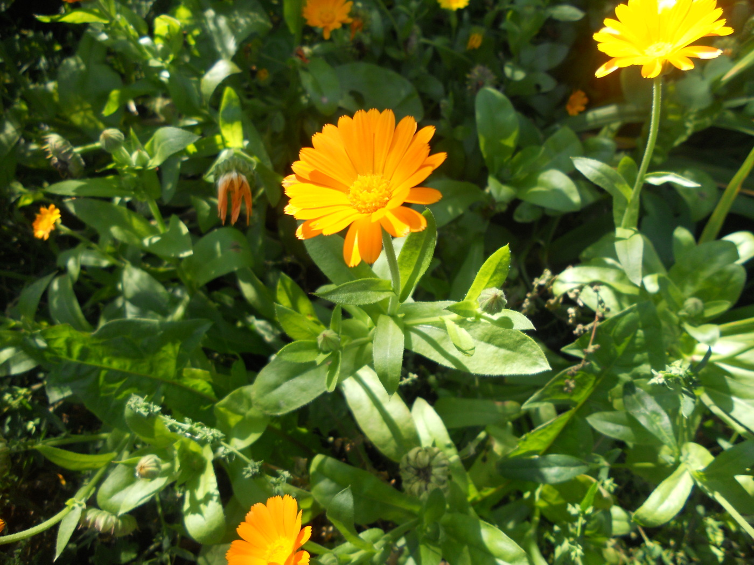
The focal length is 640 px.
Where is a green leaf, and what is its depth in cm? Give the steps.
Location: (124, 365)
Opposite edges: (33, 352), (184, 365)
Apparent span = sqrt((184 - 33)^2 + (365 - 352)^2) = 152 px
Real span ≈ 7.3 cm
Distance = focal length * real span / apparent span = 640 * 7.3 / 152 = 30.7 cm
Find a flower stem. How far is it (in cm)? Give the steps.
Location: (646, 158)
Opposite edges: (628, 227), (661, 77)
Apparent span = sqrt((661 - 628)^2 + (227 - 77)^2) = 154 px
Real span ≈ 6.8 cm
Distance = focal length * real span / apparent span = 640 * 6.8 / 154 = 28.3 cm
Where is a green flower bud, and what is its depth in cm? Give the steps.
Location: (109, 522)
Opposite edges: (81, 517), (135, 527)
Apparent span = sqrt((135 - 81)^2 + (527 - 517)^2) = 55 px
Real span ≈ 2.5 cm
Distance = focal length * real span / apparent span = 640 * 2.5 / 55 = 29.1 cm
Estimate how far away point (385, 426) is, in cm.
31.4
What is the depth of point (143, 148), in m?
0.331
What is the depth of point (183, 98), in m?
0.340
